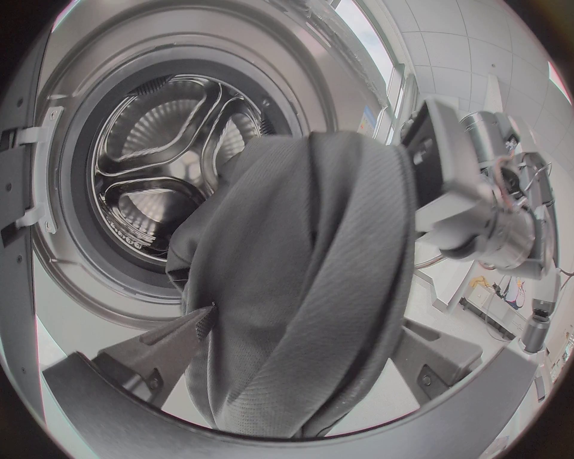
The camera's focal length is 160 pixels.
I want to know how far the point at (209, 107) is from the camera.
12.6 in
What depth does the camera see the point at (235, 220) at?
3.0 in
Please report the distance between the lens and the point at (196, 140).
13.0 in
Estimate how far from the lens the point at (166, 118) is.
10.8 in
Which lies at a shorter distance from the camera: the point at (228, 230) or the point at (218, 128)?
the point at (228, 230)
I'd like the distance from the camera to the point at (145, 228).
14.0 in
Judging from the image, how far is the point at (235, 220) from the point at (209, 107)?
17.3 in
